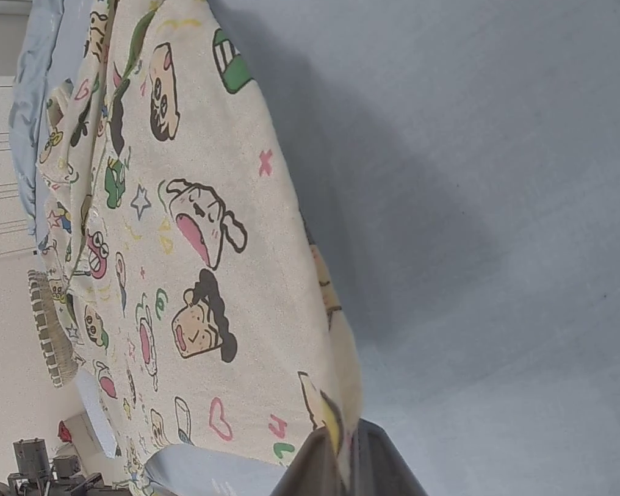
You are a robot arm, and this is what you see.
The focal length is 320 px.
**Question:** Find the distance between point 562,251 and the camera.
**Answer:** 2.5 inches

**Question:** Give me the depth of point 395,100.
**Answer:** 3.5 inches

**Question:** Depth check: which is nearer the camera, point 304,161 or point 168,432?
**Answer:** point 304,161

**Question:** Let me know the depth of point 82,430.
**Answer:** 92.3 inches

